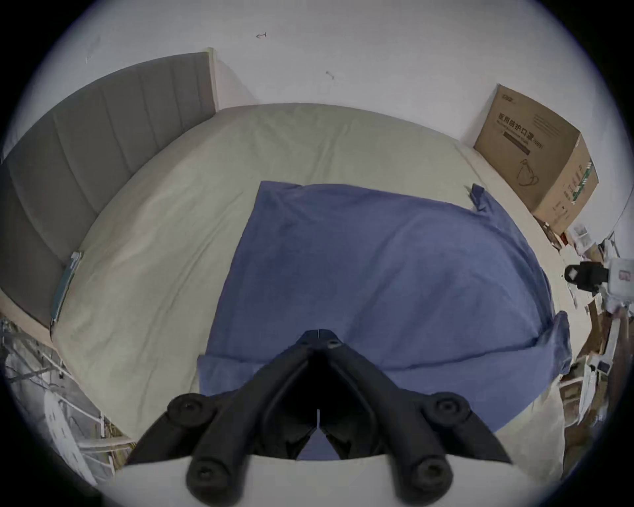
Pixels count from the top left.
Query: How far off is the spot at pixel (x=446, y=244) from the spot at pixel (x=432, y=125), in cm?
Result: Roughly 95.5 cm.
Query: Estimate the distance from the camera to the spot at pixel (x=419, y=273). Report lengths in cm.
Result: Approximately 21.7 cm.
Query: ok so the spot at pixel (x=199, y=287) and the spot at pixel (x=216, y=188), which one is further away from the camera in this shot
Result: Looks like the spot at pixel (x=216, y=188).
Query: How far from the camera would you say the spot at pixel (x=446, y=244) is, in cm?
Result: I'd estimate 25.1 cm.
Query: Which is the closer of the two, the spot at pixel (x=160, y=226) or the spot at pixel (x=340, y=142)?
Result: The spot at pixel (x=160, y=226) is the nearer one.
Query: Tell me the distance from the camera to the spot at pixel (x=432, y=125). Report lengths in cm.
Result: The depth is 74.3 cm.
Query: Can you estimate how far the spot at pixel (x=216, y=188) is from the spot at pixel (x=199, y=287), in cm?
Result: Estimated: 18.8 cm.
